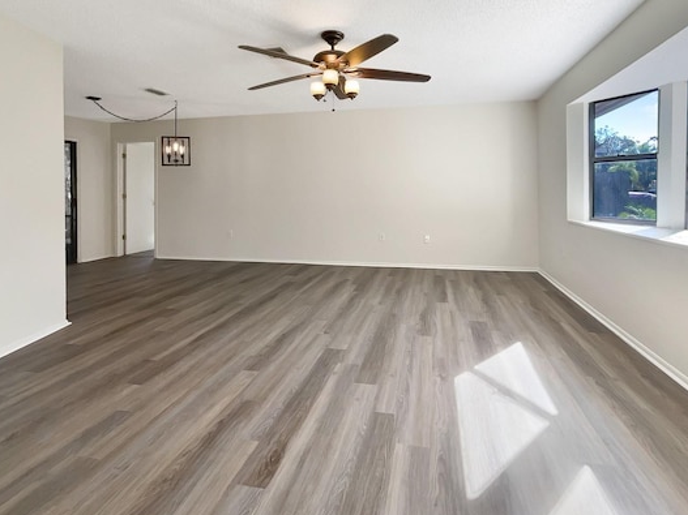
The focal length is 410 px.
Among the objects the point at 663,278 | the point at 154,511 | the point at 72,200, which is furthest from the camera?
the point at 72,200

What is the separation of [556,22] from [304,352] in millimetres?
3233

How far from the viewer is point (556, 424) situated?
1.97 metres

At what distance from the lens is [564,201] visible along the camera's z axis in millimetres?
4719

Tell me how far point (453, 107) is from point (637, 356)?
4612 mm

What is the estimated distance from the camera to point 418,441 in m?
1.87

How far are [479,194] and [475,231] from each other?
571mm

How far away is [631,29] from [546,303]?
101 inches

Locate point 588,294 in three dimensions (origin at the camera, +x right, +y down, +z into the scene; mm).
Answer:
(2468, 369, 3972)

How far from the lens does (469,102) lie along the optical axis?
604cm

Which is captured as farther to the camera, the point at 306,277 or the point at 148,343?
the point at 306,277

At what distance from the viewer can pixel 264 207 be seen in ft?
23.8

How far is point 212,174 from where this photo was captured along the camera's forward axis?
24.5ft

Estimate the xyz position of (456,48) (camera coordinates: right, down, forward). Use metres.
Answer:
(1.07, -1.97, 3.80)

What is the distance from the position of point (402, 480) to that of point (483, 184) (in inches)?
212

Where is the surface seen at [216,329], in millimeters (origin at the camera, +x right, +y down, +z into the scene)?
(-1109, 628, 3606)

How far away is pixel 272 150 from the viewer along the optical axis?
711 centimetres

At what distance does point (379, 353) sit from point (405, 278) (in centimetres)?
291

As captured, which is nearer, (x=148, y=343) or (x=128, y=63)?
(x=148, y=343)

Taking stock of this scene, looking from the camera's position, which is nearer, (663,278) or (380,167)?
(663,278)

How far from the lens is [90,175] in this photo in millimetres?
7598

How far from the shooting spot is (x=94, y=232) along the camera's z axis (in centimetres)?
772

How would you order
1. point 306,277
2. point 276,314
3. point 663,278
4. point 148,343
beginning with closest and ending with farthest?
point 663,278
point 148,343
point 276,314
point 306,277
